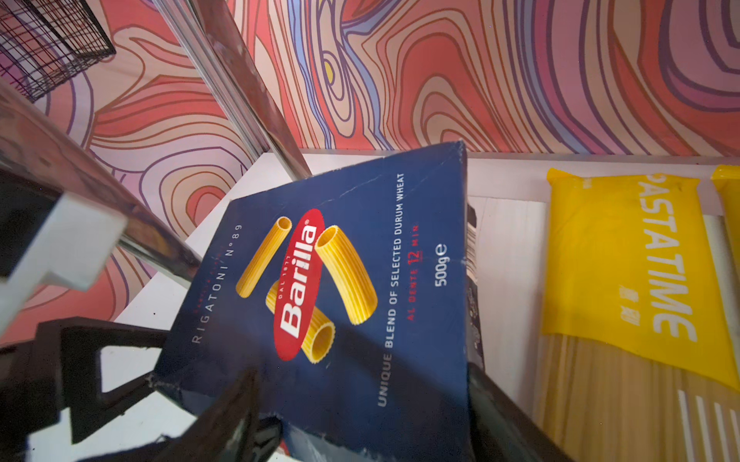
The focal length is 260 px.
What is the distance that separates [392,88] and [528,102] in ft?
0.65

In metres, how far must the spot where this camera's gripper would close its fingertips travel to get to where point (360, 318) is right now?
0.03

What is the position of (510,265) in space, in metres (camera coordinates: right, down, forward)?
(0.128, 0.028, 0.214)

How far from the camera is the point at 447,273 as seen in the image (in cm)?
10.7

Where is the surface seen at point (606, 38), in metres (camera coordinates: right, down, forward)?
(0.273, -0.194, 0.281)

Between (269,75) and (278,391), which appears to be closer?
(278,391)

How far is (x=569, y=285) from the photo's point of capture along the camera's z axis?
170 mm

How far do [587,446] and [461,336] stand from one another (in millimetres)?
104

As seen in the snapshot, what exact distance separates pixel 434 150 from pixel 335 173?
71 mm

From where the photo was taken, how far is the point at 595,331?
14.8cm

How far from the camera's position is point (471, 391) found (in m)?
0.08

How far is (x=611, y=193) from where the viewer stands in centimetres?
19.8

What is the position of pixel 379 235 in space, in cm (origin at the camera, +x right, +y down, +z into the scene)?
(1.3, 0.3, 13.6)

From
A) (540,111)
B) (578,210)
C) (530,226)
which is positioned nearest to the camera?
(578,210)

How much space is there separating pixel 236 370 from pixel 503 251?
0.710 ft

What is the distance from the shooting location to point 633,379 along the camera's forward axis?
0.13 m

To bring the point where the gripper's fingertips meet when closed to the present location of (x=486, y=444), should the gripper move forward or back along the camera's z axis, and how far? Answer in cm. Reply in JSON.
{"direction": "back", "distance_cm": 1.7}

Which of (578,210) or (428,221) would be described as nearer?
(428,221)

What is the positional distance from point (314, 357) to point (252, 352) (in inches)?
1.75

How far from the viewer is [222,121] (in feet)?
1.94

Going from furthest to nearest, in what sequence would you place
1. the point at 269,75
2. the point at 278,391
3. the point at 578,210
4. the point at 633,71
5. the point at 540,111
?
the point at 269,75 → the point at 540,111 → the point at 633,71 → the point at 578,210 → the point at 278,391

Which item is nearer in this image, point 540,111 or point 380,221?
point 380,221

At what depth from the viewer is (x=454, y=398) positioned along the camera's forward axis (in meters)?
0.08

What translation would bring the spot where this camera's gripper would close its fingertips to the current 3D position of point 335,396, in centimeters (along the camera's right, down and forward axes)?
(-0.8, 1.7, 1.7)

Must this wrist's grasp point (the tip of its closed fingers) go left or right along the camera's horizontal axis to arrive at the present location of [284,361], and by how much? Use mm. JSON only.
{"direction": "left", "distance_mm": 36}

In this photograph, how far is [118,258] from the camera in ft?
1.54

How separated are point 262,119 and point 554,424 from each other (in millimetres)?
318
